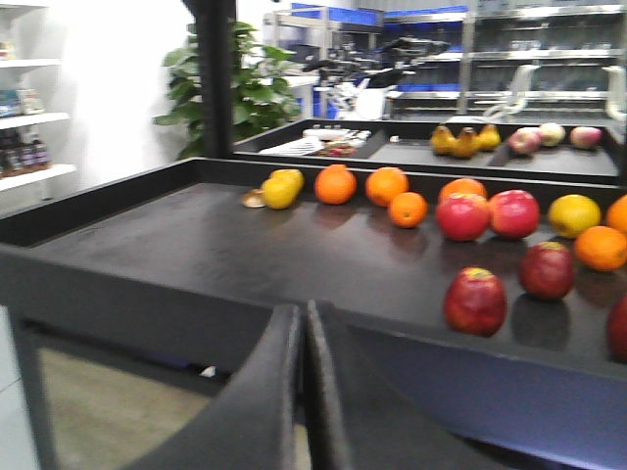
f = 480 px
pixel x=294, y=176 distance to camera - 47 inches
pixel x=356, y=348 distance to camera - 4 inches
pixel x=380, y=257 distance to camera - 34 inches
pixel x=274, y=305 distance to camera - 22 inches
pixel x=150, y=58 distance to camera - 110 inches
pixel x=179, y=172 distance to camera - 53 inches
